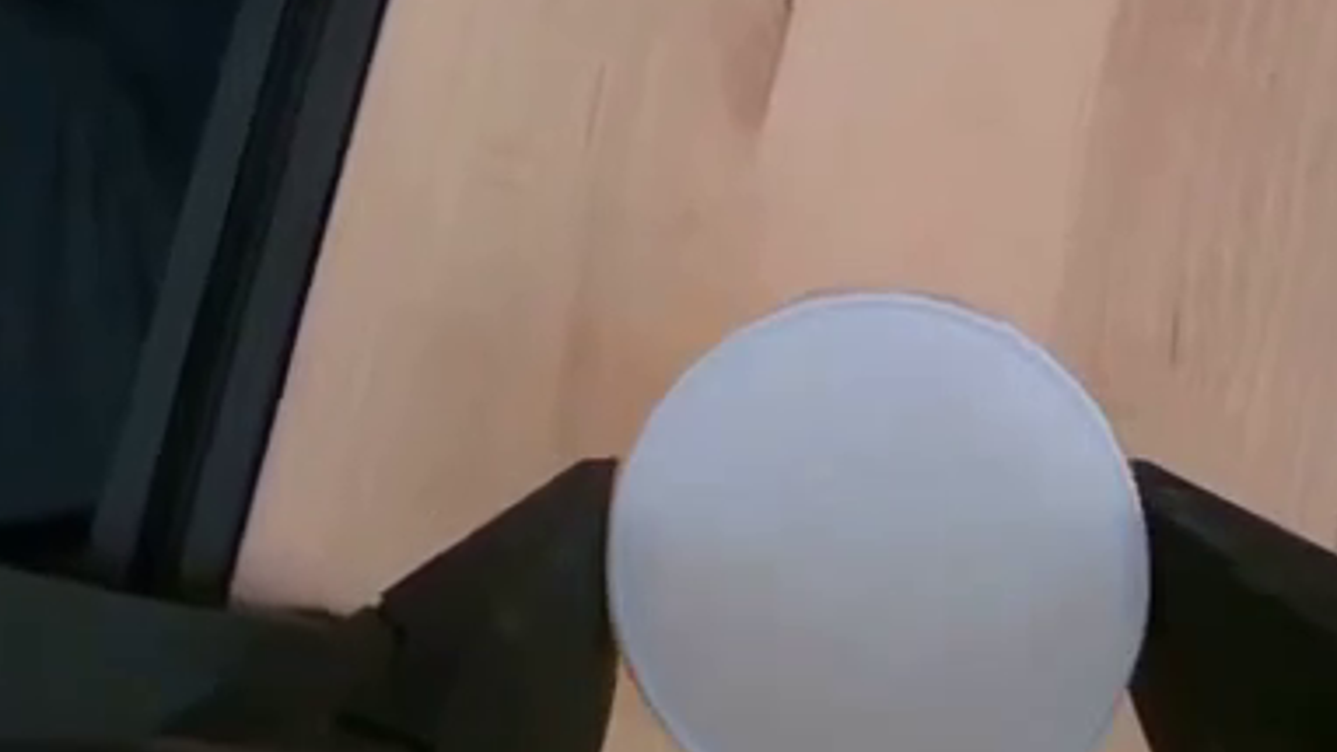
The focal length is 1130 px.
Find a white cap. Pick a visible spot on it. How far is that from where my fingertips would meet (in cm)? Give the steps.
Where the fingertips would meet: pixel (884, 502), depth ~ 10.9 cm
White cap: pixel (883, 550), depth ~ 8.7 cm
Ahead = object depth - fingertip depth = 8.7 - 10.9 = -2.2 cm
Right of the fingertips ~ -0.2 cm
Down from the fingertips ~ 0.0 cm
Distance = sqrt(ahead**2 + right**2 + down**2) = sqrt((-2.2)**2 + (-0.2)**2 + 0.0**2) = 2.2 cm
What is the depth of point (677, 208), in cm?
15.0
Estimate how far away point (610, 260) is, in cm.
14.9
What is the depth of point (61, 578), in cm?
13.6
